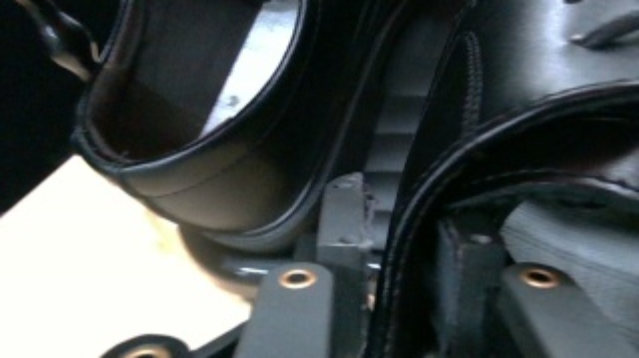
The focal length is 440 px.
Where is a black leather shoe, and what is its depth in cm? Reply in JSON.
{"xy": [229, 175], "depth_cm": 13.7}
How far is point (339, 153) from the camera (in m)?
0.18
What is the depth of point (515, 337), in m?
0.07
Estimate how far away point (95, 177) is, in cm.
40.5
